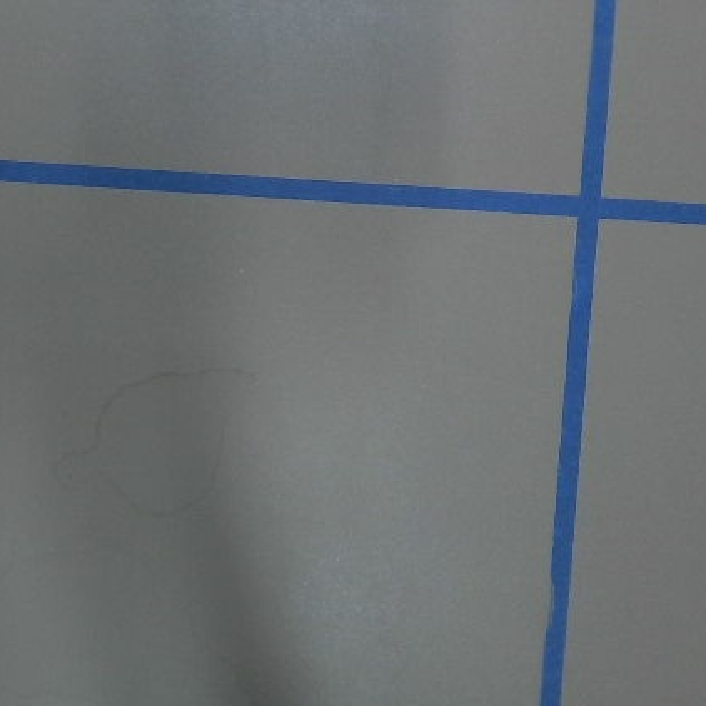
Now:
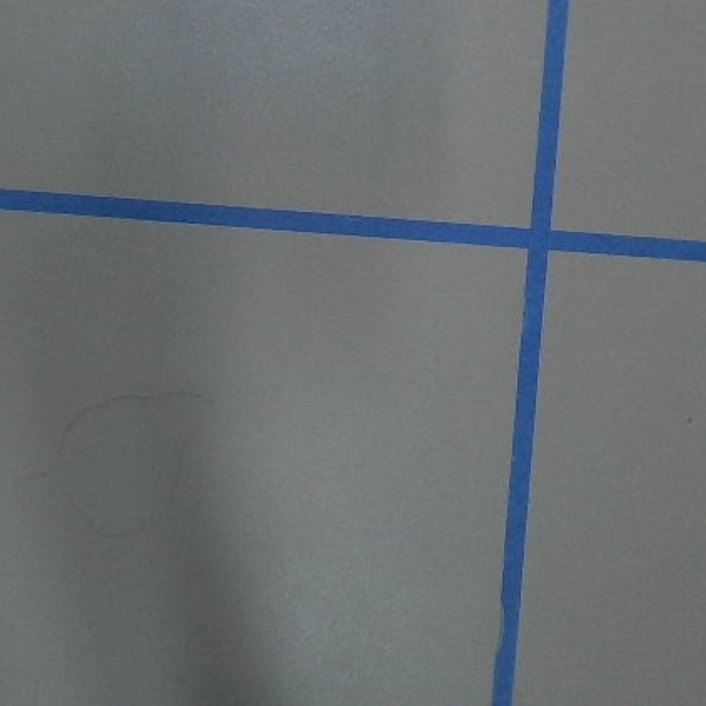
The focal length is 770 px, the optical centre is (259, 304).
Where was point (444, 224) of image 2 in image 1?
[491, 192]
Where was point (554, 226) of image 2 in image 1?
[606, 193]
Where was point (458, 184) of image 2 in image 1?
[504, 151]
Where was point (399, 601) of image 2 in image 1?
[447, 578]
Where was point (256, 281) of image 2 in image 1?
[297, 253]
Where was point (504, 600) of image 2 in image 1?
[554, 576]
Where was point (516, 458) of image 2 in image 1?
[566, 431]
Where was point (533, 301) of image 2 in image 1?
[583, 270]
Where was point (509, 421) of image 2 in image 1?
[559, 394]
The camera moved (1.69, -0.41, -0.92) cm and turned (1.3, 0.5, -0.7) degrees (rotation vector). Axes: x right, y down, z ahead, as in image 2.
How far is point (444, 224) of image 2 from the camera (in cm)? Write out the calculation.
In image 1: (491, 192)
Lens distortion: small
With the camera's turn undone = (491, 192) rotated by (-1.3, -0.5, 0.7) degrees = (484, 213)
Parallax in x = 484 - 444 = 40 px
Pixels from centre = 484 - 259 = 225 px
Depth = (focal length × move right - pixels from centre × move ahead) / parallax = (770 × 1.69 - 225 × (-0.92)) / 40 = (1301.3 - (-207)) / 40 = 1508.3 / 40 = 37.7 cm
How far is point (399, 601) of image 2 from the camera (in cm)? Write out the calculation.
In image 1: (447, 578)
Lens distortion: small
With the camera's turn undone = (447, 578) rotated by (-1.3, -0.5, 0.7) degrees = (438, 600)
Parallax in x = 438 - 399 = 39 px
Pixels from centre = 438 - 259 = 179 px
Depth = (focal length × move right - pixels from centre × move ahead) / parallax = (770 × 1.69 - 179 × (-0.92)) / 39 = (1301.3 - (-164.68)) / 39 = 1465.98 / 39 = 37.6 cm
